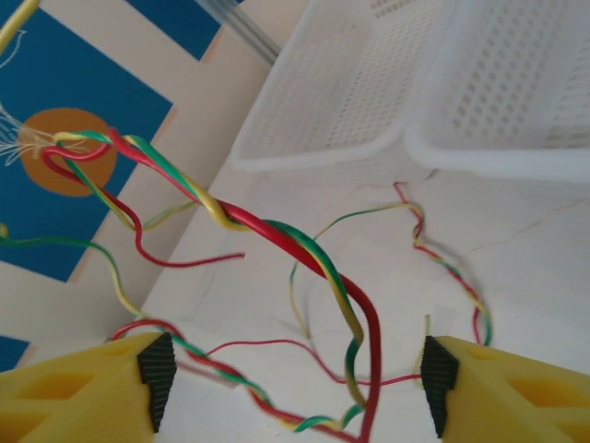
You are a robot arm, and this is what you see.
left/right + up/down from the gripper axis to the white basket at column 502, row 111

The gripper should go 15.8 cm to the right and 2.4 cm up.

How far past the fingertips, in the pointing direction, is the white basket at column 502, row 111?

Around 21.8 cm forward.

